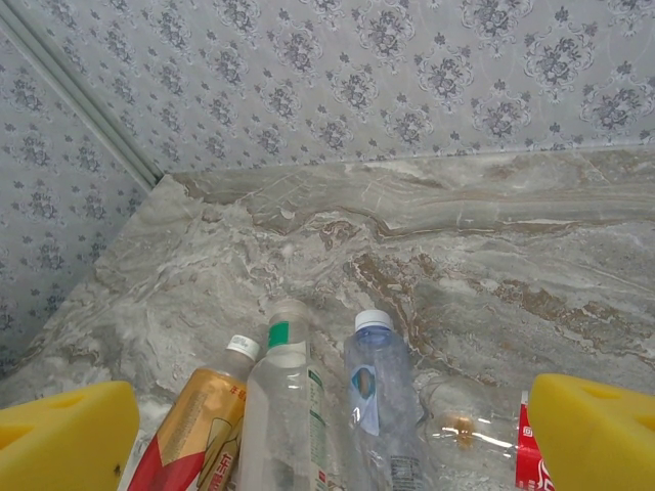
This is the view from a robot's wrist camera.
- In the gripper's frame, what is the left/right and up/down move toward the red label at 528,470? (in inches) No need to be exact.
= right 5, then down 6
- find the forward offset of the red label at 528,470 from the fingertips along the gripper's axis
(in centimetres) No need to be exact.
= 9
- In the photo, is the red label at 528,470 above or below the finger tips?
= below
